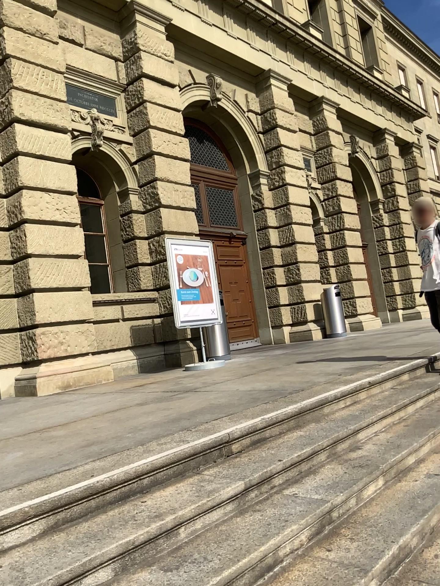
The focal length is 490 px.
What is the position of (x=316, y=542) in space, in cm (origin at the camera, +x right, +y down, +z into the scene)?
(43, 113, 216)

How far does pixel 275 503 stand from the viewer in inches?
92.2

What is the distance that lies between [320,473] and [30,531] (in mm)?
1510

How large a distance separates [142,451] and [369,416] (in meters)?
1.76

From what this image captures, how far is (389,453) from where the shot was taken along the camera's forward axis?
116 inches

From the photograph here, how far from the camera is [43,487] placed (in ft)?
6.70

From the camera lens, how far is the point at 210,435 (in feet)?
9.29

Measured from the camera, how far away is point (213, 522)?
216 centimetres

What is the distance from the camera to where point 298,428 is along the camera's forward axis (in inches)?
126

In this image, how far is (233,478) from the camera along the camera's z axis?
95.6 inches

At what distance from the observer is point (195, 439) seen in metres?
2.71

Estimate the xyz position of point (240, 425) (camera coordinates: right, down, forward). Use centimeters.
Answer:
(14, 88, 310)

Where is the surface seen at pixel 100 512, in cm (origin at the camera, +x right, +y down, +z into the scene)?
(-50, 96, 208)

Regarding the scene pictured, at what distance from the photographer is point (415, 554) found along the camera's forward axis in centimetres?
215
